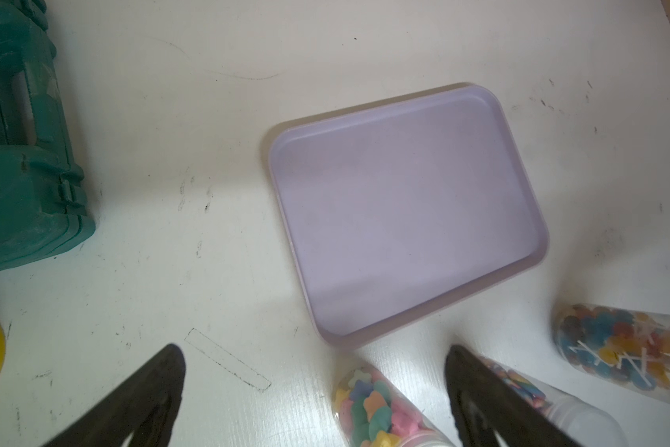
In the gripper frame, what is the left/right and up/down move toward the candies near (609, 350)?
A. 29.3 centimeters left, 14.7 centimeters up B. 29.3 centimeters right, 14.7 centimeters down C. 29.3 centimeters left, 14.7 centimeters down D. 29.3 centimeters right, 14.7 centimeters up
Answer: B
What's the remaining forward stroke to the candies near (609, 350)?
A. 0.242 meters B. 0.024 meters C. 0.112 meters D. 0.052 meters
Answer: C
